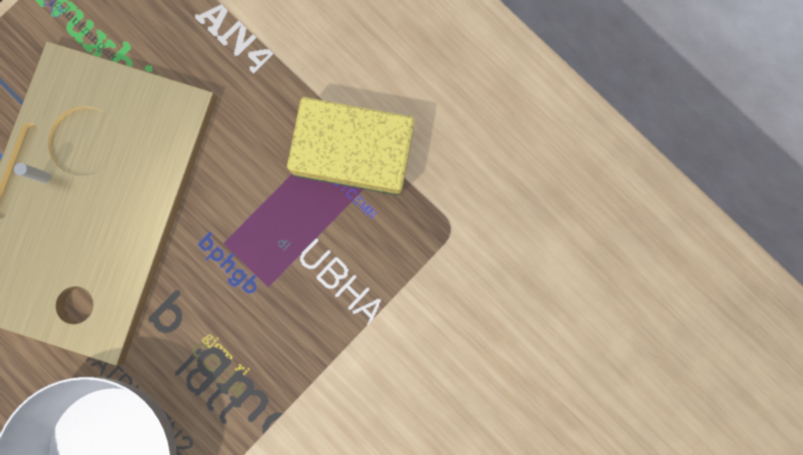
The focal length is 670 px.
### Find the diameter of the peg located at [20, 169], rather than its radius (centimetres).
1 cm

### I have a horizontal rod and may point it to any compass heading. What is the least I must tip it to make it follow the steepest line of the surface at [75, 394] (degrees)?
67 deg

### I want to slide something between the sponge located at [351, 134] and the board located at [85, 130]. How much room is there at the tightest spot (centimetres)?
7 cm

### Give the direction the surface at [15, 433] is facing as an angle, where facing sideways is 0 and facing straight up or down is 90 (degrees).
10 deg

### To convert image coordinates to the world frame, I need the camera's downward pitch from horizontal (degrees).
84 deg

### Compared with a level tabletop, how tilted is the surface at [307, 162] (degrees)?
0 deg

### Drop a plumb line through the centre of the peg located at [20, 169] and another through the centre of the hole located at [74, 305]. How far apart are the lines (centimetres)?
10 cm

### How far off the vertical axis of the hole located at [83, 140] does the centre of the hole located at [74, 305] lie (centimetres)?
13 cm

